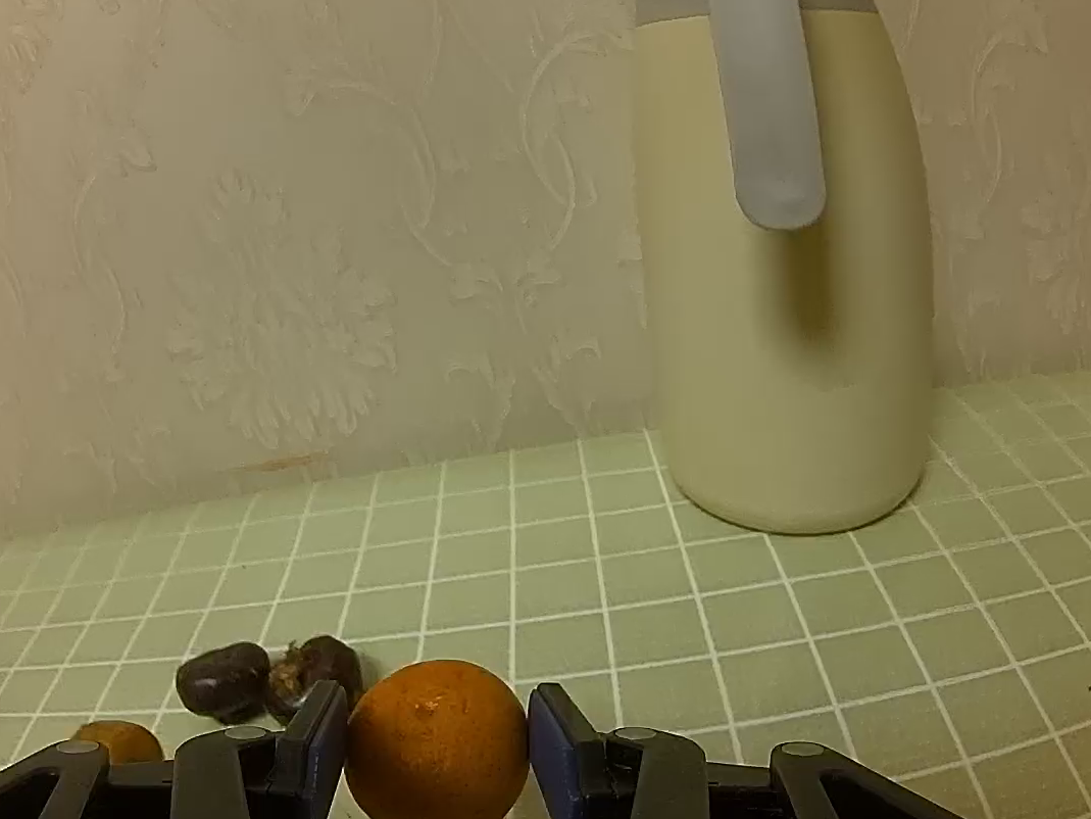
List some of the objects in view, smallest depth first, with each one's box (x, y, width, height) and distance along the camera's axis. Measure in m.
1. dark brown date: [265, 635, 98, 88], 0.276 m
2. dark brown date: [176, 642, 94, 81], 0.282 m

